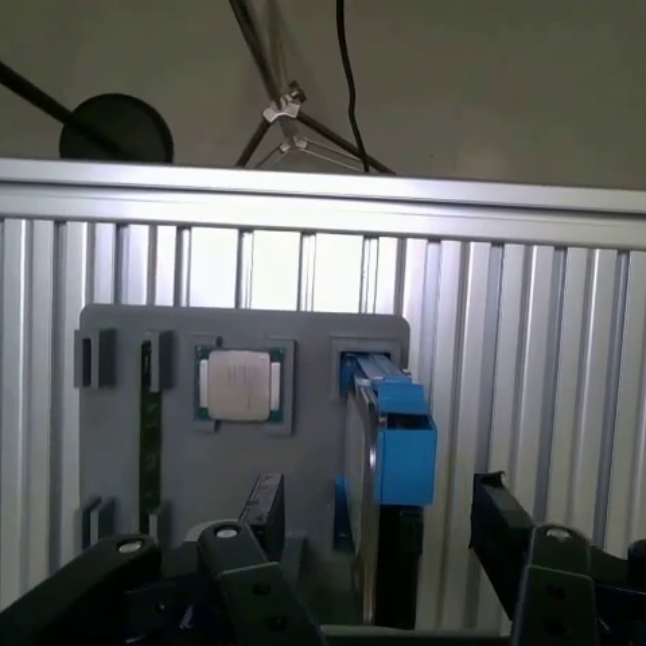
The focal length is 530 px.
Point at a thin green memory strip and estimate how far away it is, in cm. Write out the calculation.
Position in the image: (150, 400)
Edges: (150, 341), (150, 513)
Span in pixels = 513 - 341 = 172 px
Actual span: about 10.6 cm
Distance from the camera = focal length * actual span / span in pixels = 530 * 10.6 / 172 = 32.7 cm
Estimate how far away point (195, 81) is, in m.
1.166
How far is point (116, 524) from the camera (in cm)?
33.5
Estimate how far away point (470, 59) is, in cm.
115.5
